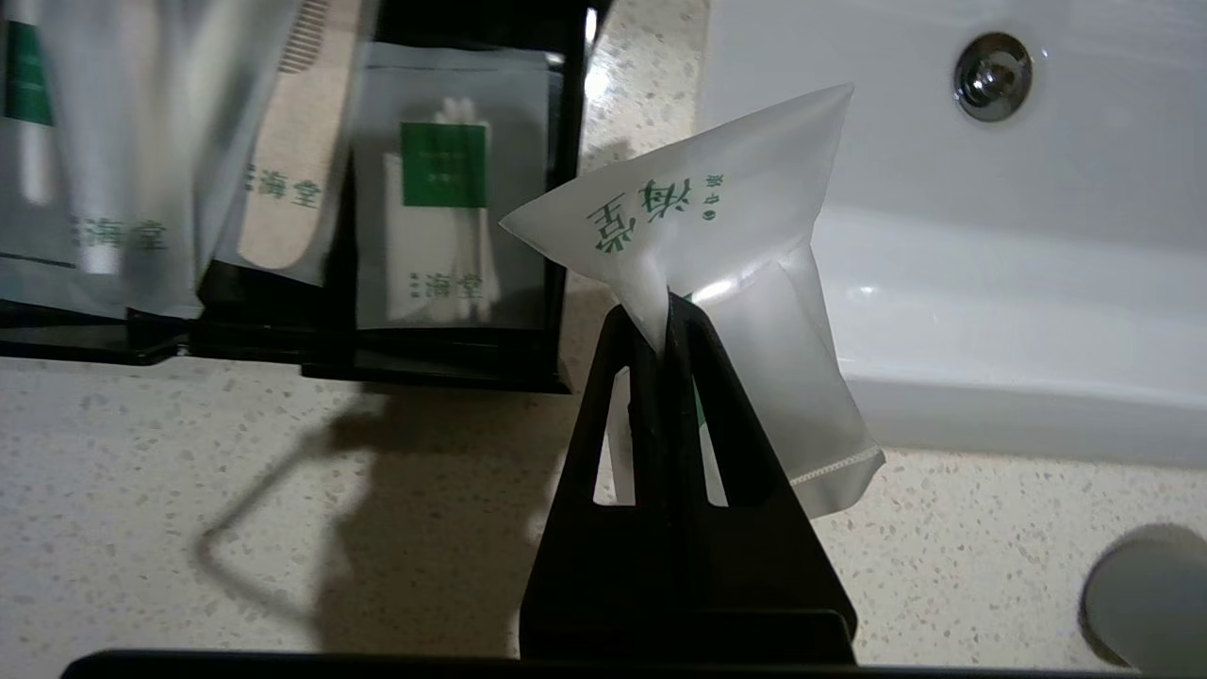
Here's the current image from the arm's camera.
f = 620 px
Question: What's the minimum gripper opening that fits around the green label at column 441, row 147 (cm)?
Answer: 2.9 centimetres, roughly.

